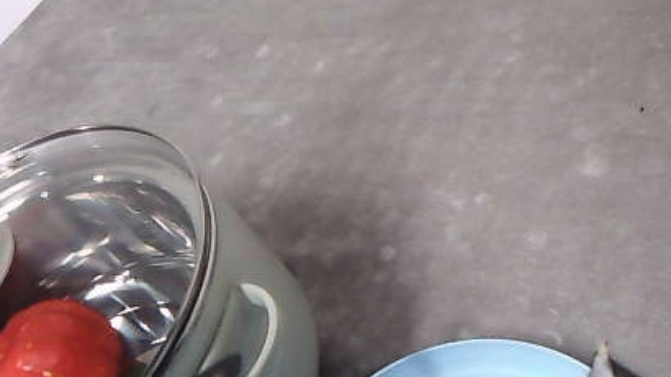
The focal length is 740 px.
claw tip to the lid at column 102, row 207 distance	367 millimeters
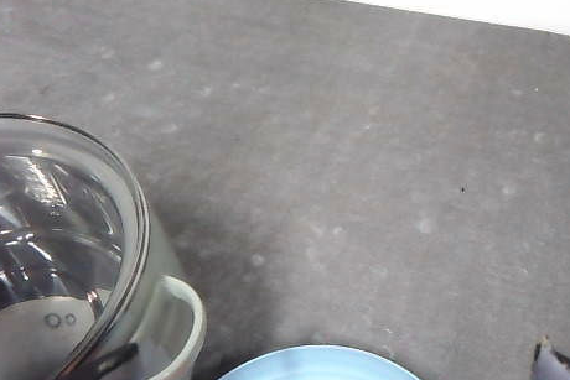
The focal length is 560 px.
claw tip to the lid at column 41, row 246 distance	342 millimeters
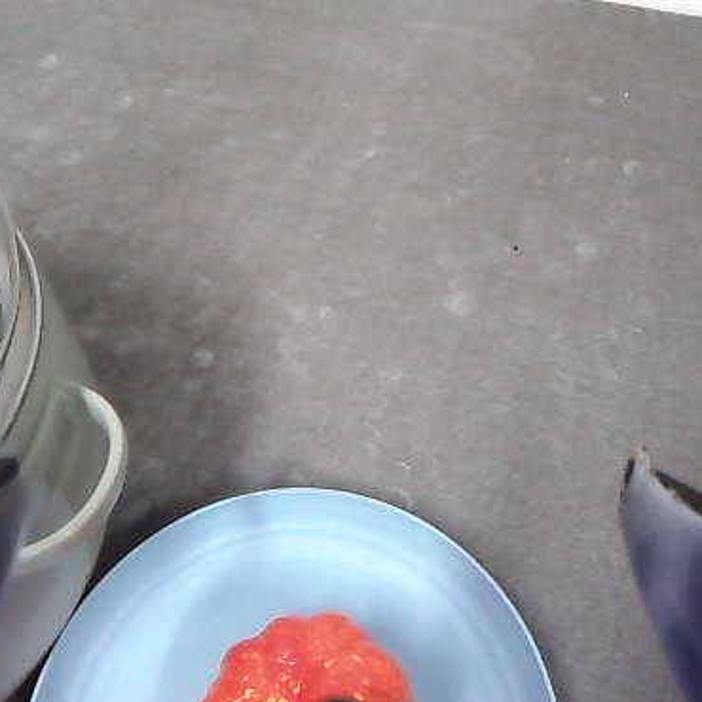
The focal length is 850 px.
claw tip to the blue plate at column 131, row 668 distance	261 millimeters
